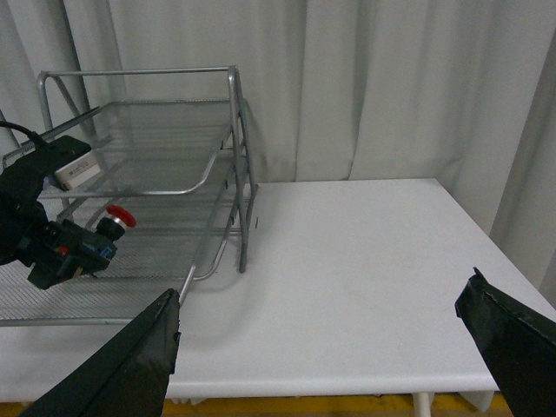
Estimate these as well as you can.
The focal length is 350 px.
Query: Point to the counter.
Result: 365,261
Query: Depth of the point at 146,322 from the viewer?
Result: ~8.4 cm.
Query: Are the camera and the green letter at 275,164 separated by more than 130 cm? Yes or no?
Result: No green letter in view.
